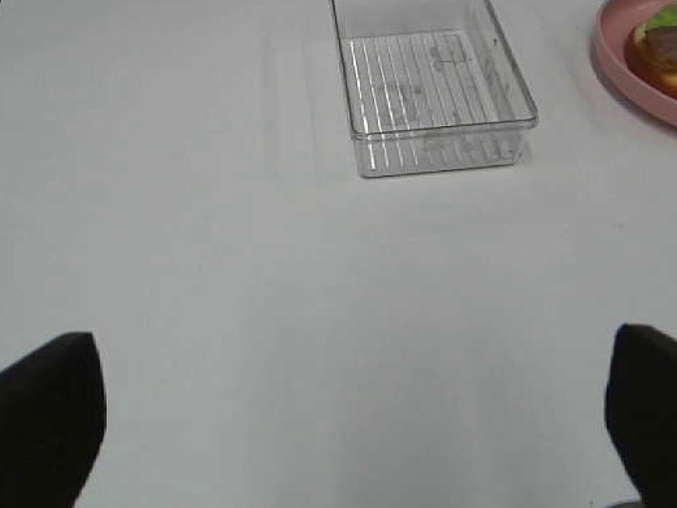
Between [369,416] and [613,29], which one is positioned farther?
[613,29]

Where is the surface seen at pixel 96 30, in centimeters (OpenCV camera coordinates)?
(-22.5, -20.8, 59.2)

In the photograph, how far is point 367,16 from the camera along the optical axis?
1.847ft

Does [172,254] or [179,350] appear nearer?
[179,350]

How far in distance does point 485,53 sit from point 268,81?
0.613ft

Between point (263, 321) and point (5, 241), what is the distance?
193 mm

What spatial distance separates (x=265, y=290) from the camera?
420 mm

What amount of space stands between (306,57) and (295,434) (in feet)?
1.110

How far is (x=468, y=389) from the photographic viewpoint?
37.5 centimetres

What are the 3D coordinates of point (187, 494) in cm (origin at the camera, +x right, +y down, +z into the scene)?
(-7.8, 12.4, 34.7)

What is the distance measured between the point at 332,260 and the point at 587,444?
0.187 m

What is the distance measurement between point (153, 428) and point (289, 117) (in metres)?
0.262

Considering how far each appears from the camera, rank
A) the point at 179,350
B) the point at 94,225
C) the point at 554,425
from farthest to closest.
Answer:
the point at 94,225 → the point at 179,350 → the point at 554,425

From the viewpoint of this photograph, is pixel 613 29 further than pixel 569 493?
Yes

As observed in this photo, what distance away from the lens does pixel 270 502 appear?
343 millimetres

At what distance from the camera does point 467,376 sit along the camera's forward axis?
14.96 inches

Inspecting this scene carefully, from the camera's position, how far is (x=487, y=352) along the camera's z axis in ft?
1.275

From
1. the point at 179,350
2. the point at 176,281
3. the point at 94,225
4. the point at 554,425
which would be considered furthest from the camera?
the point at 94,225

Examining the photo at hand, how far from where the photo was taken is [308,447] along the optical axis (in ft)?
1.178

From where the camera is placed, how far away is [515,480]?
13.59 inches

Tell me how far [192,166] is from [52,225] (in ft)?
0.344

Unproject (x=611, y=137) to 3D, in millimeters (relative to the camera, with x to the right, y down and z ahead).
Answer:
(214, -92, 495)

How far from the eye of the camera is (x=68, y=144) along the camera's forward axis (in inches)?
19.85
